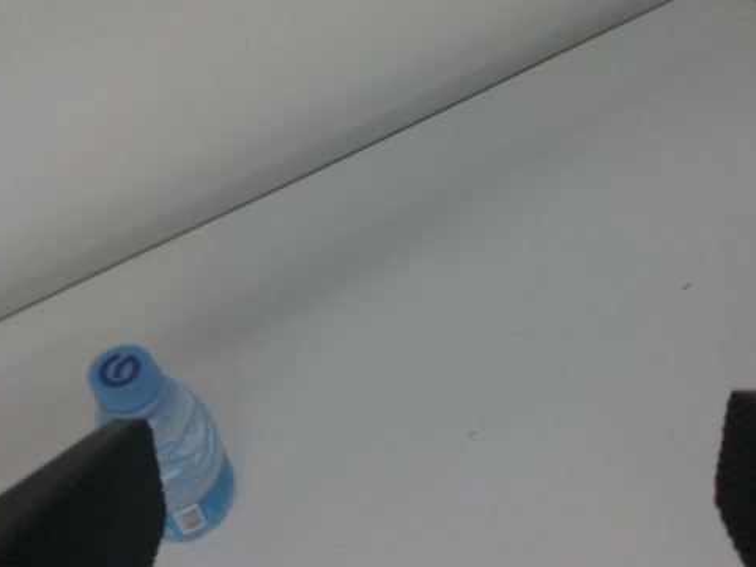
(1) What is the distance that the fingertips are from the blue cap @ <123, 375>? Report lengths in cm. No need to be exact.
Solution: roughly 28 cm
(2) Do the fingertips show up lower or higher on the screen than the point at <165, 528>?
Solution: higher
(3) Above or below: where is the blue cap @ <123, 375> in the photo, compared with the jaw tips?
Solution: above
